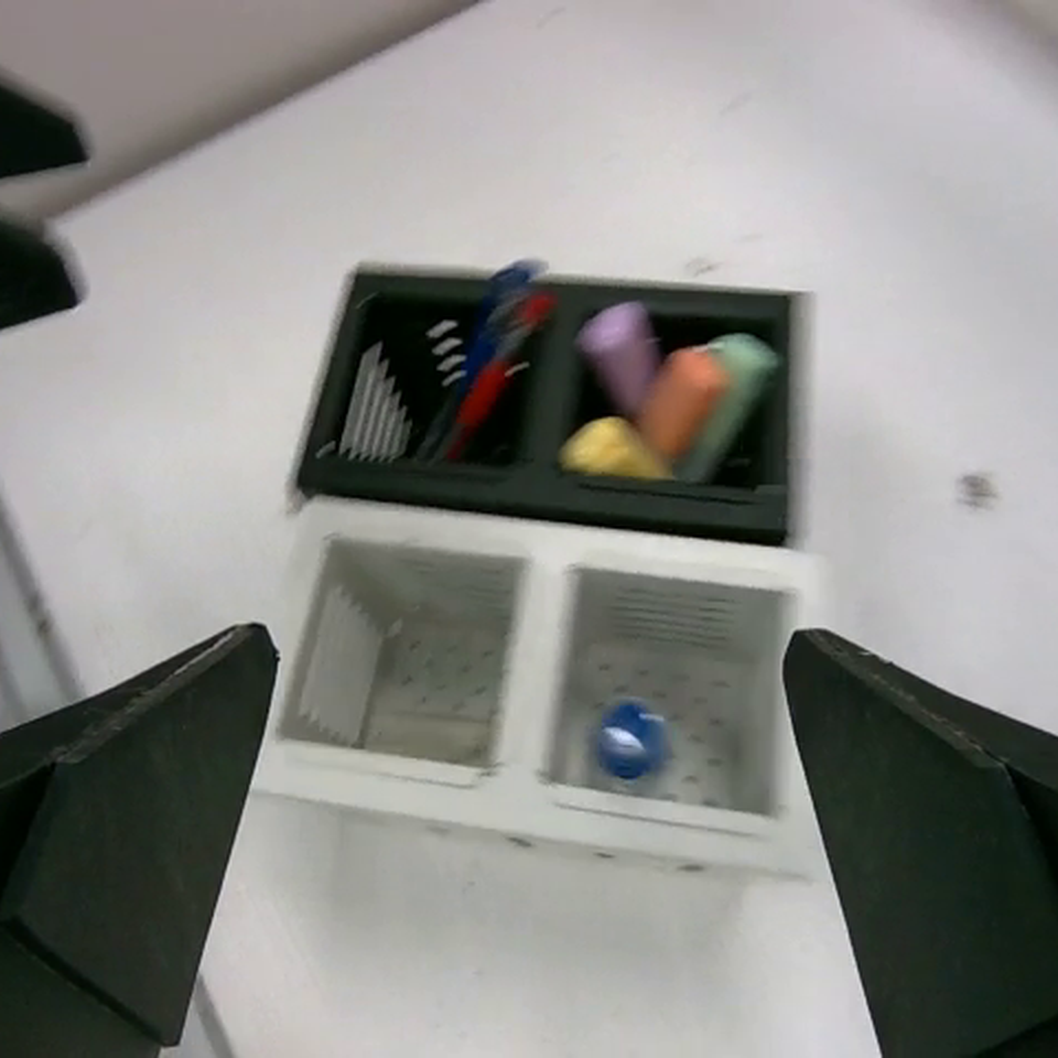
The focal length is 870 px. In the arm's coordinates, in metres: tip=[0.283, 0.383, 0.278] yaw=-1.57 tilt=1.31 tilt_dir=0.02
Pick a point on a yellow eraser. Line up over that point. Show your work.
Yellow eraser: at (607, 446)
Where the gripper would land: (564, 783)
Error right in the picture ~ 0.018 m
Error up in the picture ~ 0.119 m
Picture right, in the arm's axes = (cos(yaw), sin(yaw)) = (cos(-1.57), sin(-1.57)) = (0.001, -1.000)
Picture up, in the arm's axes = (-sin(yaw), cos(yaw)) = (1.000, 0.001)
Move = error right * picture right + error up * picture up = 0.018 * (0.001, -1.000) + 0.119 * (1.000, 0.001) = (0.119, -0.018) m
New position = tip + move = (0.283, 0.383) + (0.119, -0.018) = (0.402, 0.365) m
Distance to move = sqrt(0.119**2 + (-0.018)**2) = 0.120 m
Already lined up (within 0.02 m)? 0.120 >= 0.02, so no
